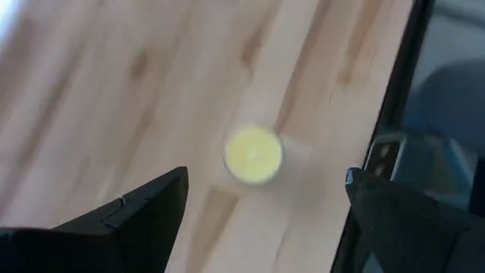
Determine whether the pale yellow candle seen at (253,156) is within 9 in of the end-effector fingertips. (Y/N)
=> Y.
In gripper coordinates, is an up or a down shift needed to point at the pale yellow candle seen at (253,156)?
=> Down.
